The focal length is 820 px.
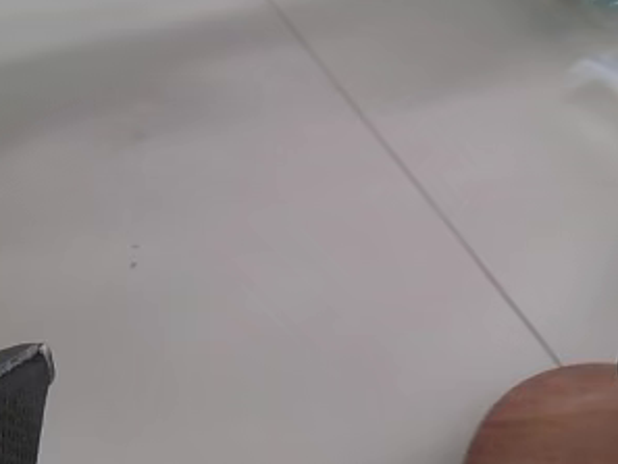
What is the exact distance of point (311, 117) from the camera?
466mm

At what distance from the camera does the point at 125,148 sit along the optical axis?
0.428m

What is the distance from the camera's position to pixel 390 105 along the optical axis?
484mm

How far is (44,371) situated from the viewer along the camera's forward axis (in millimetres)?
98

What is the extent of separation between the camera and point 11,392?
84 mm

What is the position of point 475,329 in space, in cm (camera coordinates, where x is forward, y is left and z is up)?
(37.8, -7.4, -4.5)

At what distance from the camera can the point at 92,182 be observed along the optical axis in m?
0.410

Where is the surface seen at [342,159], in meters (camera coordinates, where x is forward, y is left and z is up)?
(0.447, -0.016, 0.038)

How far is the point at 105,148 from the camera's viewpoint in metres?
0.426

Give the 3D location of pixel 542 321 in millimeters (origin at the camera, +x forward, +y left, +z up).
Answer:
(385, -105, -42)

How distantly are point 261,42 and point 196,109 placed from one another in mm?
75

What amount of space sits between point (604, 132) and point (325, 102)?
16.0 cm

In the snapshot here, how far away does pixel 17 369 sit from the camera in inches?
3.46

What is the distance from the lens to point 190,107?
0.457 meters
